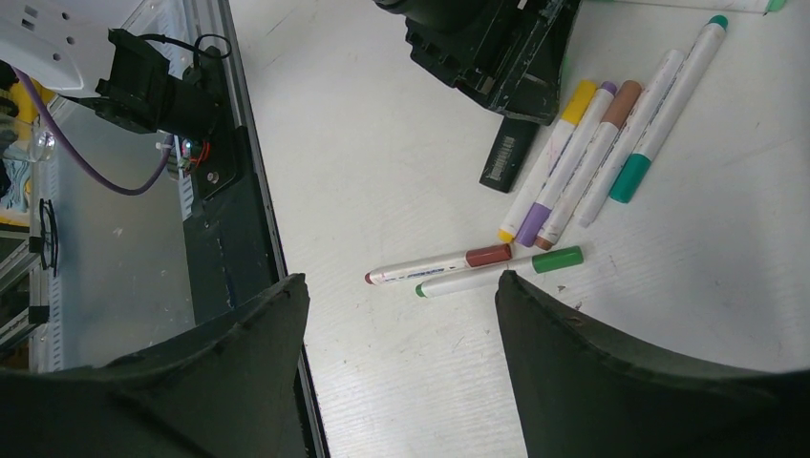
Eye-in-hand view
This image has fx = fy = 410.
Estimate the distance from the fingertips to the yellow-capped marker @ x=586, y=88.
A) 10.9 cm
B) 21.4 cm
B)
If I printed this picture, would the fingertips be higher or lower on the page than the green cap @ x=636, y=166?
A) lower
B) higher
A)
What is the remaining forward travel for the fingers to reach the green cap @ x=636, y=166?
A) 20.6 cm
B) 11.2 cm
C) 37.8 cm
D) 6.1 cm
B)
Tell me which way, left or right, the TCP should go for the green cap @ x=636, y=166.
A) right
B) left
A)
